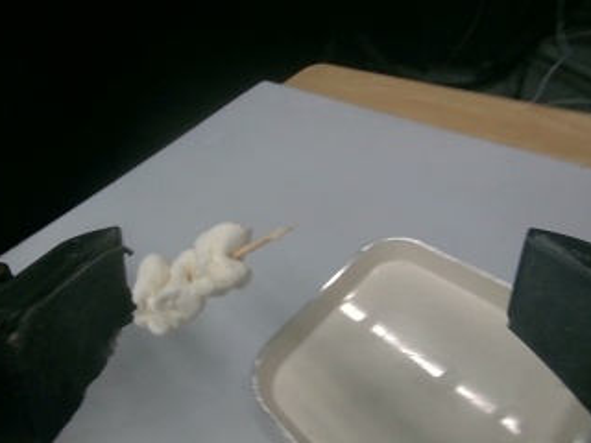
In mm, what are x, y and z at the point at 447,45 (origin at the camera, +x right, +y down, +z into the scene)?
(543, -631, 1456)

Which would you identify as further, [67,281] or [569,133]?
[569,133]

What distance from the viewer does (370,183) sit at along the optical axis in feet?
1.189

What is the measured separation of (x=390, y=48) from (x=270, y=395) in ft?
4.923

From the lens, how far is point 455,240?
0.972 ft

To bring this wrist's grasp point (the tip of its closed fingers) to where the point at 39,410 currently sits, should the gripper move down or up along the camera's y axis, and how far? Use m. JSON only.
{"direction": "down", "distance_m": 0.022}

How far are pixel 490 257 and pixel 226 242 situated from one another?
211mm

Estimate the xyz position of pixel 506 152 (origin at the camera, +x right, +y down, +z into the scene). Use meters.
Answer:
(0.179, -0.059, 0.348)

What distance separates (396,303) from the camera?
27.0 centimetres

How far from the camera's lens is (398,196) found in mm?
343

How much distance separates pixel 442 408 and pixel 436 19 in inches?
58.38

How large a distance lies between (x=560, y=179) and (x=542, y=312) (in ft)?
0.914

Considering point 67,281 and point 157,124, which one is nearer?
point 67,281

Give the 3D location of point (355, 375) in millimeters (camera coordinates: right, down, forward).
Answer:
(36, 93, 243)

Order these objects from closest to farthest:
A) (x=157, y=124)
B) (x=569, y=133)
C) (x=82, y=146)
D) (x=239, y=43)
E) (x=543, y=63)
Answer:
(x=569, y=133) → (x=82, y=146) → (x=157, y=124) → (x=239, y=43) → (x=543, y=63)

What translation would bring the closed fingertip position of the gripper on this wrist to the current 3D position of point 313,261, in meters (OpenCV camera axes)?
(0.010, 0.025, 0.203)

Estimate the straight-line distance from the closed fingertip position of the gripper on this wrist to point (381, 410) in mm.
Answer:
156

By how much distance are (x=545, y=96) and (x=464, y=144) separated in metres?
1.300

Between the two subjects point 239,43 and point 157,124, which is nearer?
point 157,124

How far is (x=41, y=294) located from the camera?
0.194 feet

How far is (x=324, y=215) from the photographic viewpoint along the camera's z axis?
349 mm

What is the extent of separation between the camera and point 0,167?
0.752m

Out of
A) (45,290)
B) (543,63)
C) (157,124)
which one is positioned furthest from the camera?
(543,63)

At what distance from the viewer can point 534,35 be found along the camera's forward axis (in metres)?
1.525

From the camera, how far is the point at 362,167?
15.01 inches

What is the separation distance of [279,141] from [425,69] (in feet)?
4.219

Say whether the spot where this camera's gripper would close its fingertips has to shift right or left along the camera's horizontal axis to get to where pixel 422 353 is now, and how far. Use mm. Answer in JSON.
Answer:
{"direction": "right", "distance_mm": 72}
